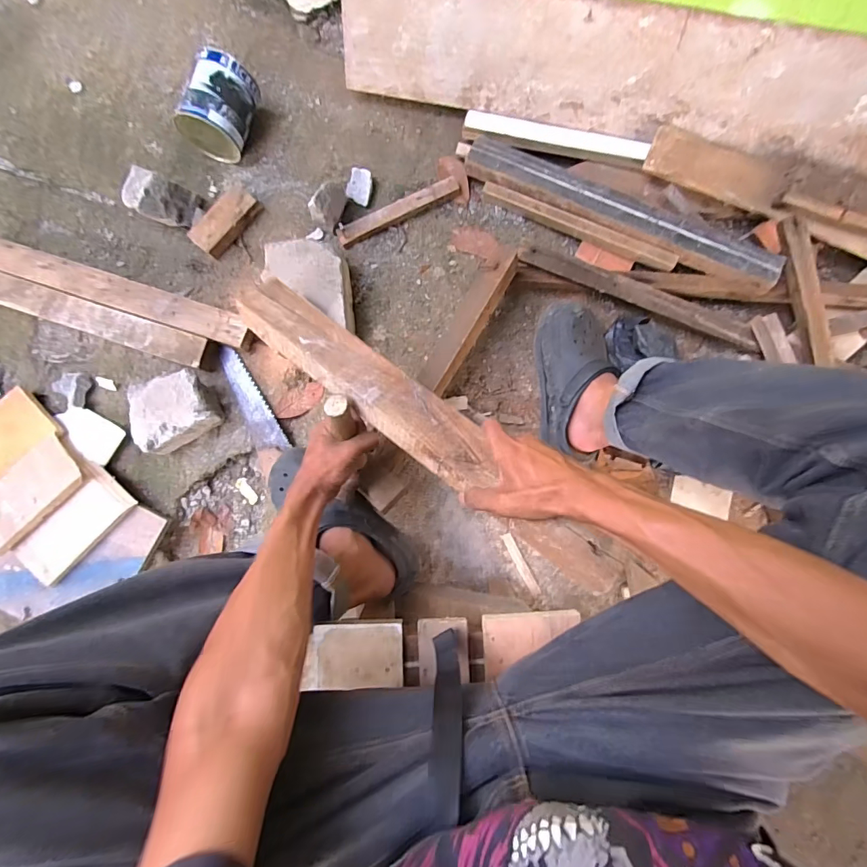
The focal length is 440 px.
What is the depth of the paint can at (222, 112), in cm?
78.5
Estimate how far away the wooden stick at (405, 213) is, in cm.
80.5
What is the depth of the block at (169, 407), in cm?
76.0
